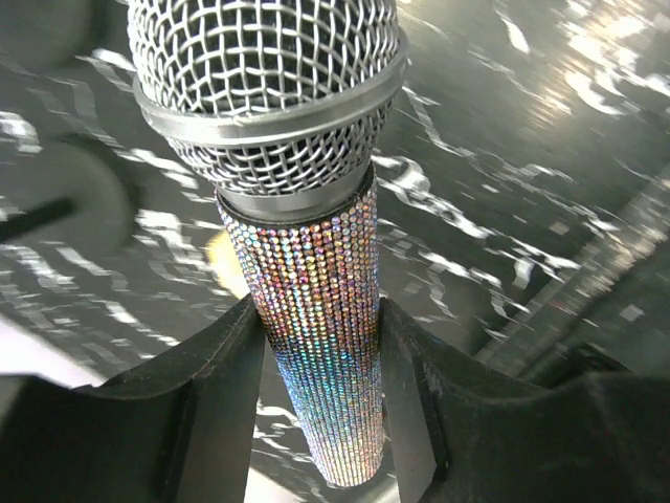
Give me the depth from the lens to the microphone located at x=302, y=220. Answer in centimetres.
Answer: 9.3cm
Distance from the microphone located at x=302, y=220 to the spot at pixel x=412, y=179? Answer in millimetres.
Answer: 209mm
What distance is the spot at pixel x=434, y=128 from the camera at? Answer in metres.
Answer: 0.268m
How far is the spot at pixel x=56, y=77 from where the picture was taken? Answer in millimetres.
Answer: 319mm
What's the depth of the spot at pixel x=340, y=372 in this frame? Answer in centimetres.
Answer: 13.4cm
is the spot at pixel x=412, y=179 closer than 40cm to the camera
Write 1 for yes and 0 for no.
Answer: 1
